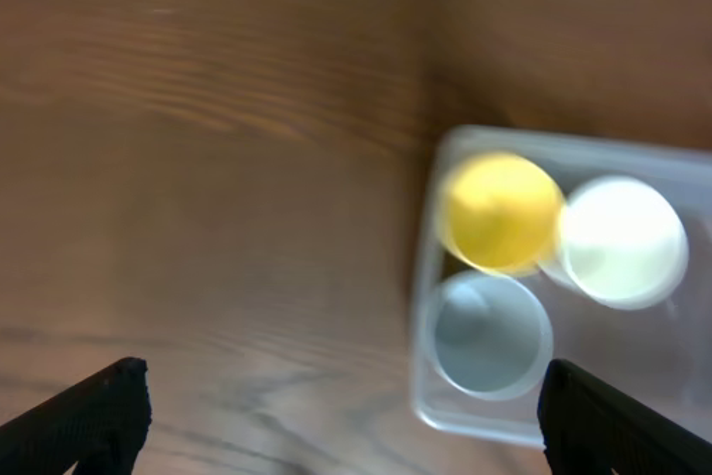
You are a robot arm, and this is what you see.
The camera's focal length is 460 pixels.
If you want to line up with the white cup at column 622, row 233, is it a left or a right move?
right
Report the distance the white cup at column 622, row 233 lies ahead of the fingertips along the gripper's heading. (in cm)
18.2
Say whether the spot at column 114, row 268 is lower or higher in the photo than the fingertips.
higher
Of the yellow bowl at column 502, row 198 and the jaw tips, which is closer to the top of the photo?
the yellow bowl at column 502, row 198
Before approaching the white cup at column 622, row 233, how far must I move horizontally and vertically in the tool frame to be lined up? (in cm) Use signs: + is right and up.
+17.8, -5.9
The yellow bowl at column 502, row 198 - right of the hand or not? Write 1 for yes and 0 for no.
1
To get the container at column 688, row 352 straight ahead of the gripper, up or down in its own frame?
down
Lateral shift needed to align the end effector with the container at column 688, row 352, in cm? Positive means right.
+28.8
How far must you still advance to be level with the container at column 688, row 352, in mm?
217
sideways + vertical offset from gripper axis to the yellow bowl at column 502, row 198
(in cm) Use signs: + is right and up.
+10.7, -4.5
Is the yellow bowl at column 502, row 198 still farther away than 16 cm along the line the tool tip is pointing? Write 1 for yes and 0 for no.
1
